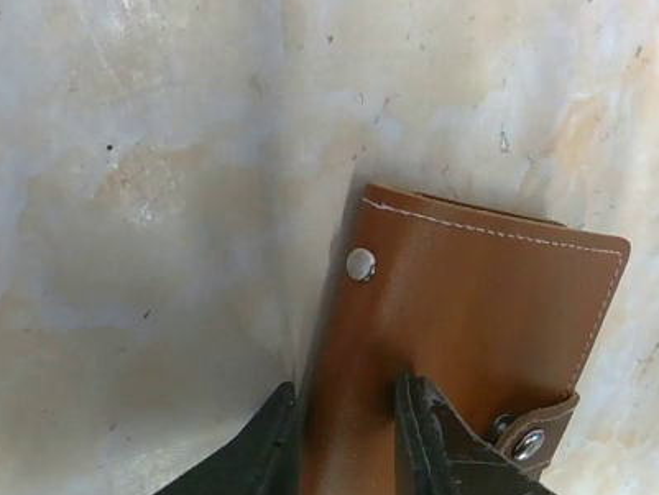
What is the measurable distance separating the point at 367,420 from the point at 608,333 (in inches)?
4.51

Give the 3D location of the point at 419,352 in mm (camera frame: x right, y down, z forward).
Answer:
(20, 23, 152)

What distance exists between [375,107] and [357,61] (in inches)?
0.40

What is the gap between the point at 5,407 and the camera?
0.373ft

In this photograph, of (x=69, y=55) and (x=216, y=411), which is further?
(x=216, y=411)

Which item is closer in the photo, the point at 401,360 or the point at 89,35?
the point at 89,35

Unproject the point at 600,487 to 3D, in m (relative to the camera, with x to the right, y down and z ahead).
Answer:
(0.105, 0.093, 0.264)

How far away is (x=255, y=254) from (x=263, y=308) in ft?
0.04

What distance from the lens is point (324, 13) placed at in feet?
0.42

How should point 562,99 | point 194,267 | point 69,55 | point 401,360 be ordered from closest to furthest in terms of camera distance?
point 69,55 < point 194,267 < point 401,360 < point 562,99

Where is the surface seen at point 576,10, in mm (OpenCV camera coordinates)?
(58, -55, 169)

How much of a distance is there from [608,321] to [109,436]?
16.4 cm

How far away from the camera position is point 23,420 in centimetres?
11.6

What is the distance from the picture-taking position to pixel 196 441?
0.14 metres

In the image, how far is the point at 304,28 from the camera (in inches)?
5.00

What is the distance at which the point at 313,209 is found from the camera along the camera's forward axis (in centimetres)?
14.0

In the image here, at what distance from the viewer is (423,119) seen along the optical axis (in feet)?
0.49

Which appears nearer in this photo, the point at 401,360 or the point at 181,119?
the point at 181,119

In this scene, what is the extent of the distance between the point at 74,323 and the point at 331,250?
0.05m

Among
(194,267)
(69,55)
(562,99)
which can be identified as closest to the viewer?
(69,55)

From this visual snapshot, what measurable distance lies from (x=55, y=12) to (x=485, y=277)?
3.81 inches

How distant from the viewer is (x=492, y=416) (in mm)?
170

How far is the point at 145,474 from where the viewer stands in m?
0.13
